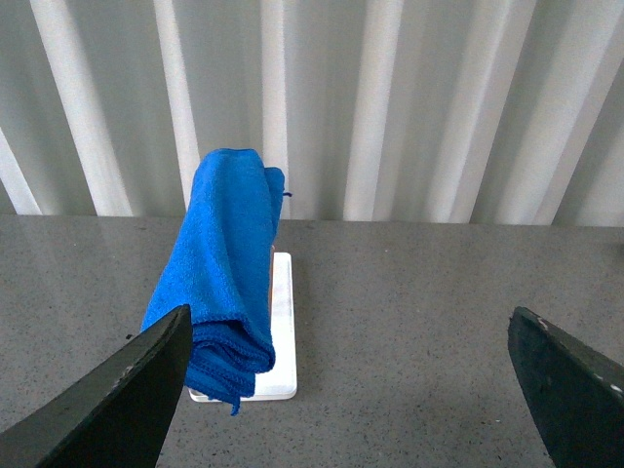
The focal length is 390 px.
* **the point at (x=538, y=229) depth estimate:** 717 millimeters
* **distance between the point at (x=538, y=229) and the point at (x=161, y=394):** 781 millimeters
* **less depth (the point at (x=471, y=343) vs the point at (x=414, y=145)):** the point at (x=471, y=343)
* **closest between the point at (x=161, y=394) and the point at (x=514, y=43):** the point at (x=161, y=394)
